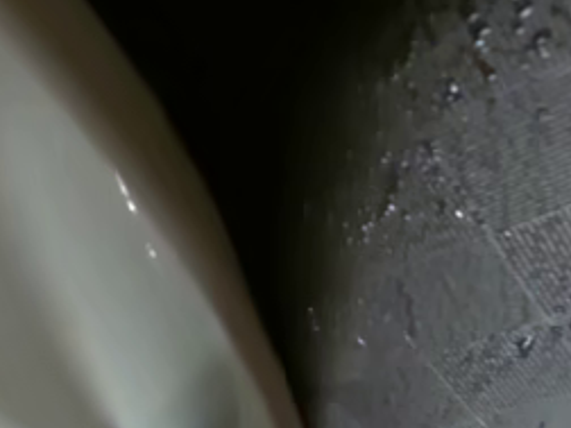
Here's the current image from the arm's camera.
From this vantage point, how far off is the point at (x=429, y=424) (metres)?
Around 0.09 metres

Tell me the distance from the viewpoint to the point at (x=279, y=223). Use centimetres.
Around 7 centimetres

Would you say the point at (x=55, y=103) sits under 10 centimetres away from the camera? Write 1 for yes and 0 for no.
1

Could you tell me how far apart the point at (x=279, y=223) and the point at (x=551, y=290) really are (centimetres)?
Around 3 centimetres

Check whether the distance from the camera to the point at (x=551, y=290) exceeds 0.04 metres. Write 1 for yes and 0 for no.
1

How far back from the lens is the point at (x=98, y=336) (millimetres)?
Around 81 millimetres

